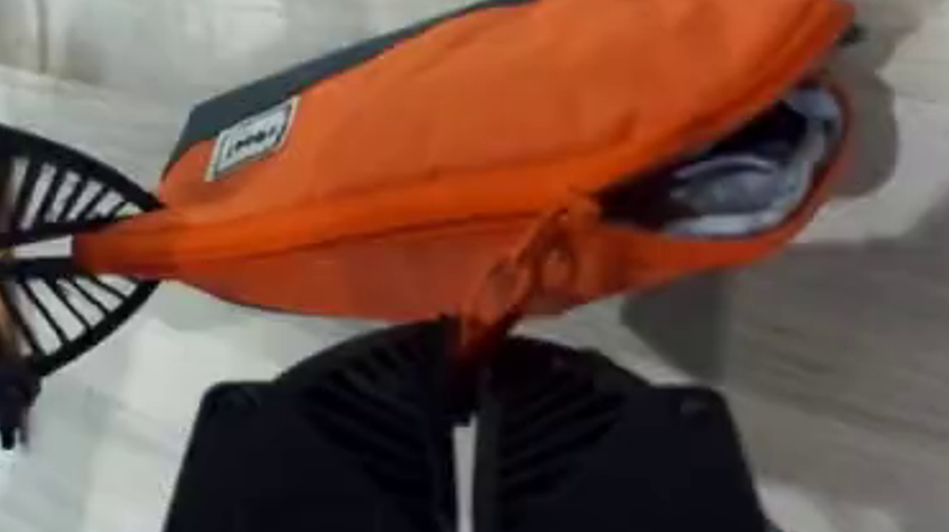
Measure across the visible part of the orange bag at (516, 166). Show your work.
Actual span ~ 16.4 cm
Opposite edges: (195, 283), (830, 52)
Apparent span = sqrt((830 - 195)**2 + (283 - 52)**2) = 676 px
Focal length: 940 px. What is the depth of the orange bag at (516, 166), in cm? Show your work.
Distance from the camera = focal length * actual span / apparent span = 940 * 16.4 / 676 = 22.8 cm
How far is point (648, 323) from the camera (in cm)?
28.9
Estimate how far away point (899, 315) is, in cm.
25.3
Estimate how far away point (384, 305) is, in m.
0.237
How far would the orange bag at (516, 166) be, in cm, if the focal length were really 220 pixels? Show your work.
Distance from the camera = focal length * actual span / apparent span = 220 * 16.4 / 676 = 5.3 cm
